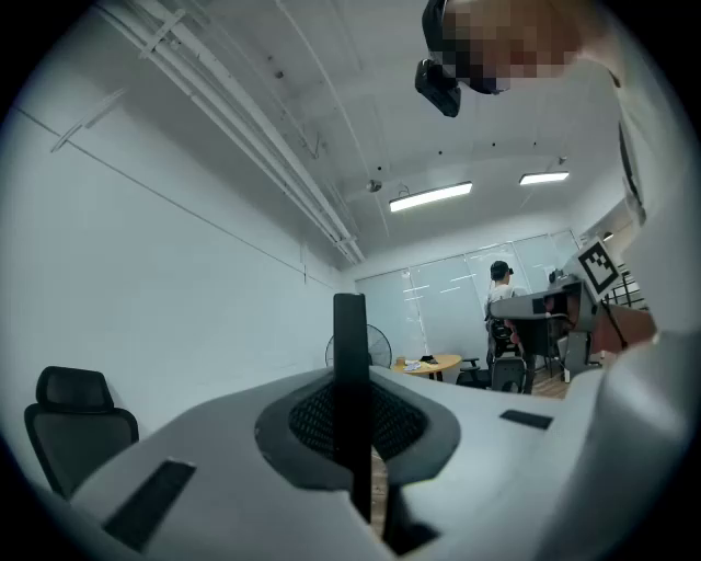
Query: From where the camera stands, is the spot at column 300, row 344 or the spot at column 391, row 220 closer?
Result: Pretty sure it's the spot at column 300, row 344.
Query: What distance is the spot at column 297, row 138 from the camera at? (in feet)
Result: Around 4.7 feet.
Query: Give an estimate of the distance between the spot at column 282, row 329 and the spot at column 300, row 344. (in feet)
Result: They're about 1.1 feet apart.
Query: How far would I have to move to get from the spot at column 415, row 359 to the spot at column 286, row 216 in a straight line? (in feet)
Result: 10.3 feet or so.
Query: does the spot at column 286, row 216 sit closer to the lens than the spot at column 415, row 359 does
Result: Yes.
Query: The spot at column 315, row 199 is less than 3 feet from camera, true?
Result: No.
